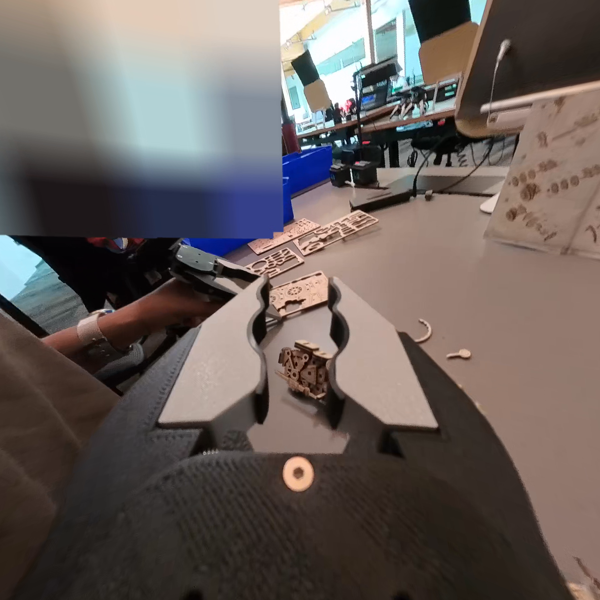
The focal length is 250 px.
Input: i need the depth for point (8,332)
Answer in mm.
Output: roughly 227 mm
Input: how much farther is point (72,297) compared to the curved strip at (429,331)
Answer in mm.
Output: roughly 2614 mm
Input: distance from the small wooden assembly at (305,370) to point (8,332)? Answer in mm.
Output: roughly 271 mm
